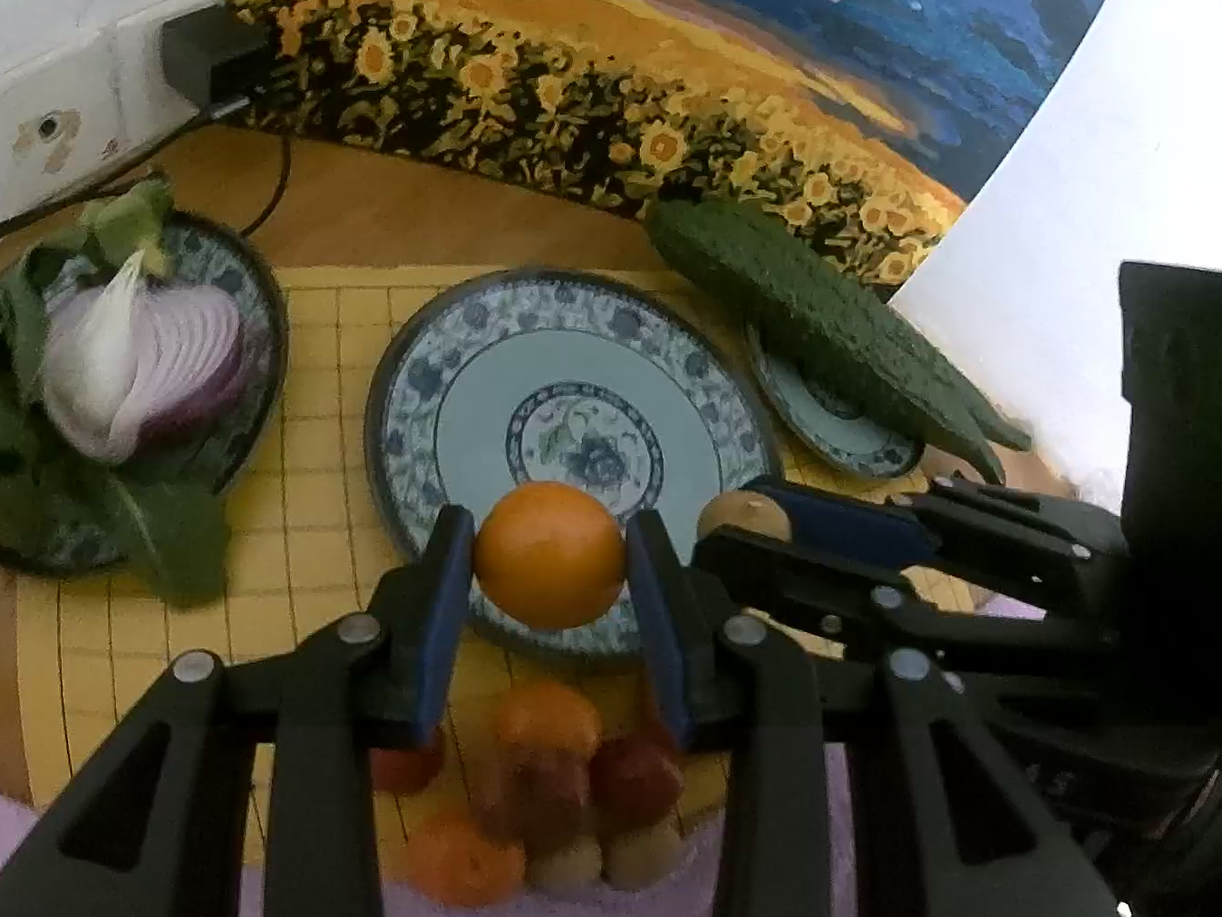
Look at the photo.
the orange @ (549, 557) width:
3 centimeters
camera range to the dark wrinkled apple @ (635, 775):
14 centimeters
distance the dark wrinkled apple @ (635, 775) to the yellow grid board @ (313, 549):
13 centimeters
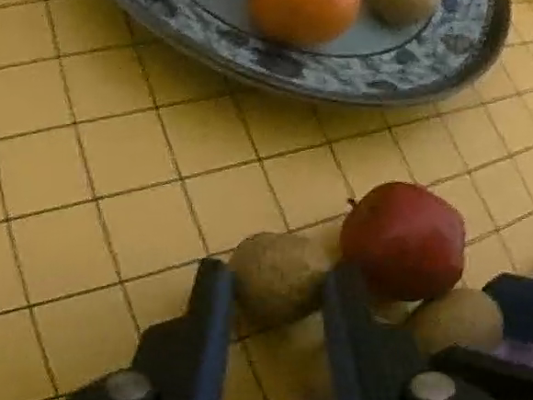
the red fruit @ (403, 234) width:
3 centimeters
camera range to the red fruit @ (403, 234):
13 centimeters
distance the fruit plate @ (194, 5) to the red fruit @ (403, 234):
9 centimeters
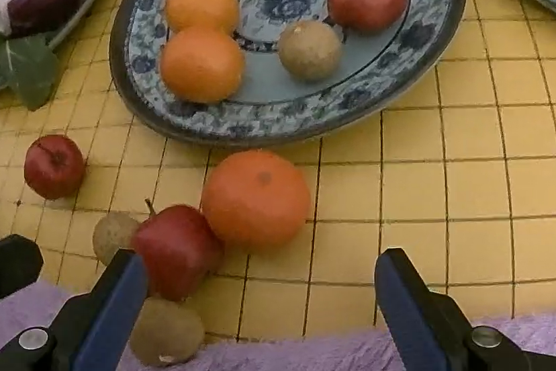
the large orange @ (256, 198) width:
3 centimeters
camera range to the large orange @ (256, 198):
13 centimeters
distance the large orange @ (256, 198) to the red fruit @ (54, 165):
10 centimeters
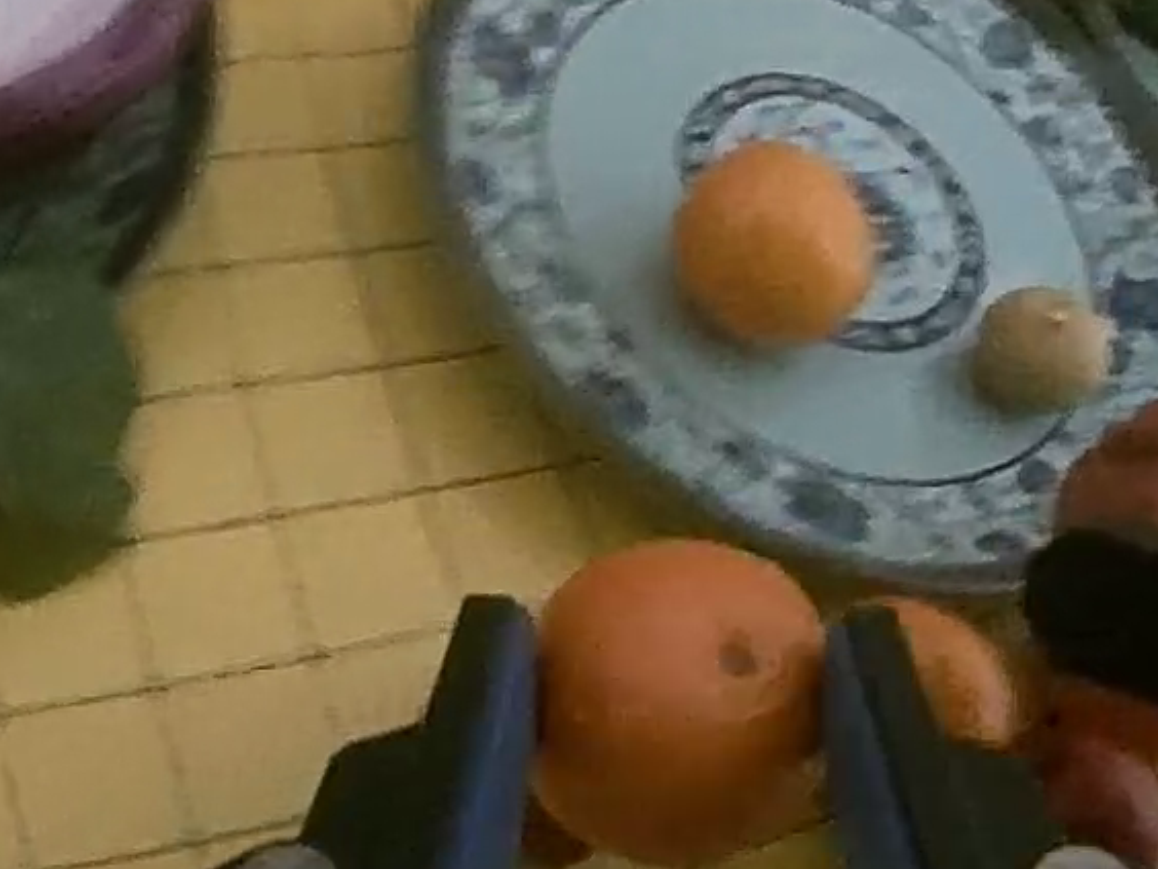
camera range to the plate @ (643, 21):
25 centimeters
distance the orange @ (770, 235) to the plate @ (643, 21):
8 centimeters
